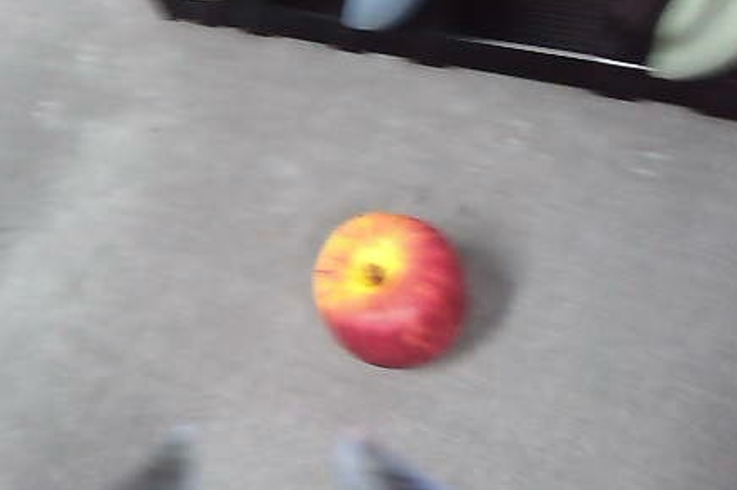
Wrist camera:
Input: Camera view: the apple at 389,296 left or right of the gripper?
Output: Right.
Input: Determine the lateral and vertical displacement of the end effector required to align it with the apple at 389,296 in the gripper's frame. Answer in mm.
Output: Right 53 millimeters and down 45 millimeters.
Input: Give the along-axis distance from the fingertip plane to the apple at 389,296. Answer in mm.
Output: 199 millimeters.
